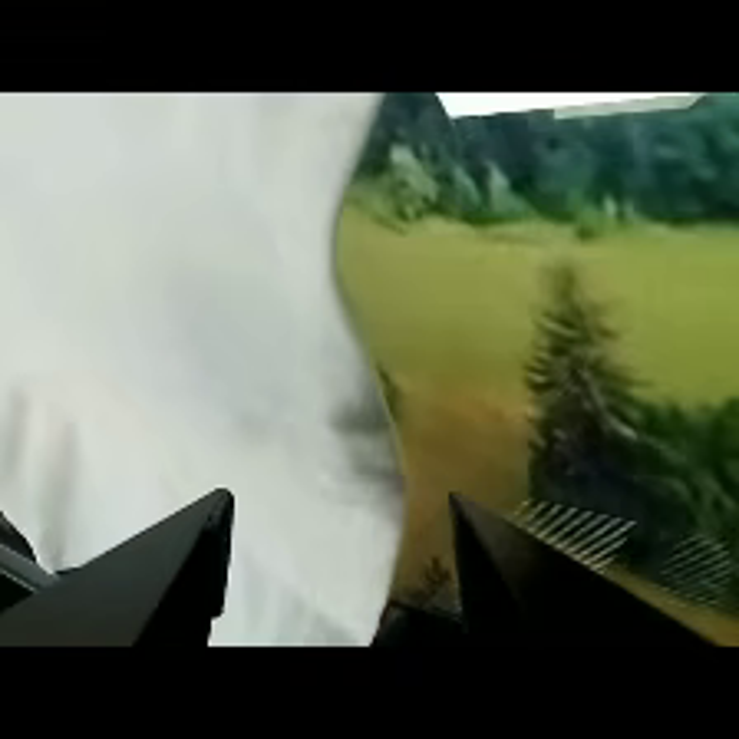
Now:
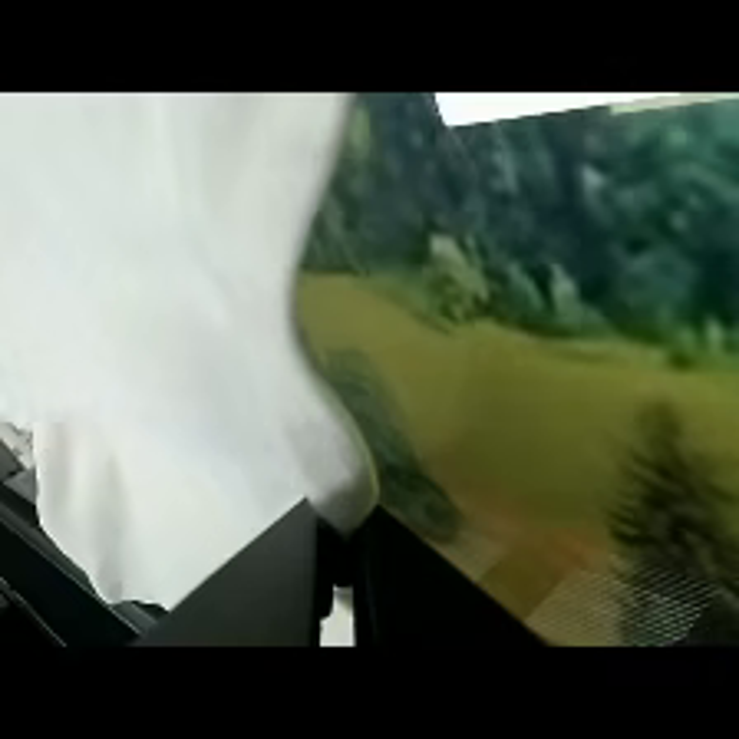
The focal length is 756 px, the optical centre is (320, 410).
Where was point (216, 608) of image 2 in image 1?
on the gripper
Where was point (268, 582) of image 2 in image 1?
on the gripper
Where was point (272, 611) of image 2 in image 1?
on the gripper
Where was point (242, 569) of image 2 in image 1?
on the gripper
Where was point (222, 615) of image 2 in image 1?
on the gripper
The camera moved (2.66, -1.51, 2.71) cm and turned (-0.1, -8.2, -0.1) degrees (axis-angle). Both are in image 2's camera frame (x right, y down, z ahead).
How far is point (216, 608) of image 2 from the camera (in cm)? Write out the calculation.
In image 1: it moves with the camera, so can't triangulate
Depth ≈ 10.9 cm
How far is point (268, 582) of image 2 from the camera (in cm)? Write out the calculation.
In image 1: it moves with the camera, so can't triangulate
Depth ≈ 11.8 cm
